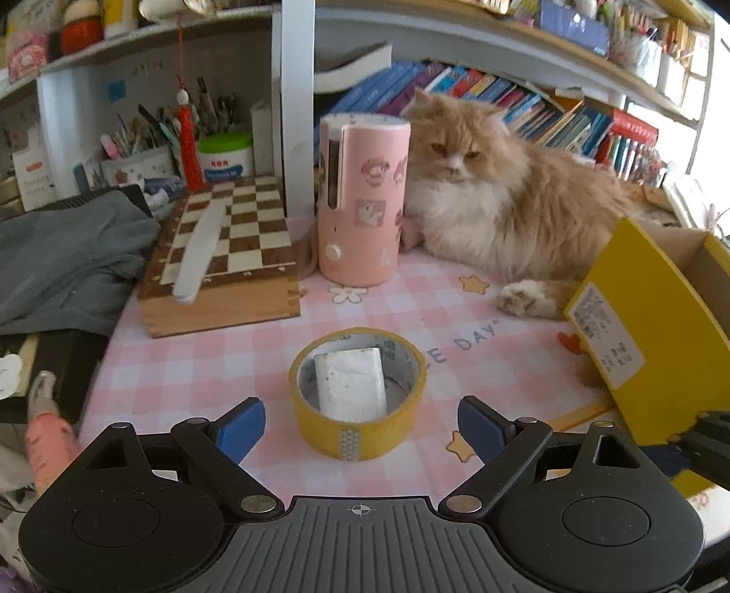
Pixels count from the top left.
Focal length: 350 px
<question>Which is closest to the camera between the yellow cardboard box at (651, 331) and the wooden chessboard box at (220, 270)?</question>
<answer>yellow cardboard box</answer>
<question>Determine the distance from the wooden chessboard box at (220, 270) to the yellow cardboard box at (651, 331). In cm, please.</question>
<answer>35.7</answer>
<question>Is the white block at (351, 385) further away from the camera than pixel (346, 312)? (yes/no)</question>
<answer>No.</answer>
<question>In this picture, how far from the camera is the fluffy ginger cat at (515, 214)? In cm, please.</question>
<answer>37.5</answer>
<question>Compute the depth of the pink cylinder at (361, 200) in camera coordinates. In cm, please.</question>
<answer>30.1</answer>
